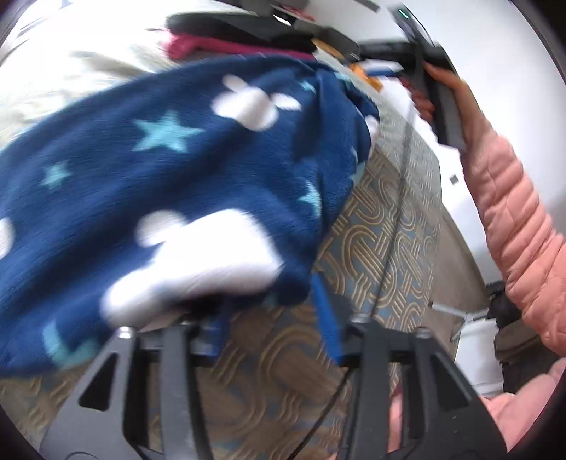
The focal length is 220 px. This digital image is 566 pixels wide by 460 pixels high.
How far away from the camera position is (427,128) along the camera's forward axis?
1406 mm

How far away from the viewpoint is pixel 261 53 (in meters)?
0.288

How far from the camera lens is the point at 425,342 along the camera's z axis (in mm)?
64

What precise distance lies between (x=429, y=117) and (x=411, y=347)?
0.278 metres

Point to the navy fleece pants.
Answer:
(170, 184)

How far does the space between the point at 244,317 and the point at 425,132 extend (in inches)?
80.94

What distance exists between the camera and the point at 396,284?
0.221 metres

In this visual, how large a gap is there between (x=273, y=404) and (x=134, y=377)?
0.398ft

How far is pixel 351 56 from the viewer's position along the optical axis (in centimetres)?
21.5

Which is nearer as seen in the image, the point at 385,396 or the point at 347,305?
the point at 385,396

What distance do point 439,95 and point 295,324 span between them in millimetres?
308

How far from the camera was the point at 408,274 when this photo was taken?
0.237 metres

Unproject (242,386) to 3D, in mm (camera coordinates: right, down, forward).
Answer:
(-23, 115, 127)

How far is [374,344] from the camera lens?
0.066 meters

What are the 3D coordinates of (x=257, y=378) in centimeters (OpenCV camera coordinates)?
(-1.3, 11.1, 13.3)

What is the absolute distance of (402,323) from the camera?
20.4cm

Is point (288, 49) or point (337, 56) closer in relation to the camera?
point (288, 49)

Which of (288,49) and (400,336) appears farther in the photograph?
(288,49)
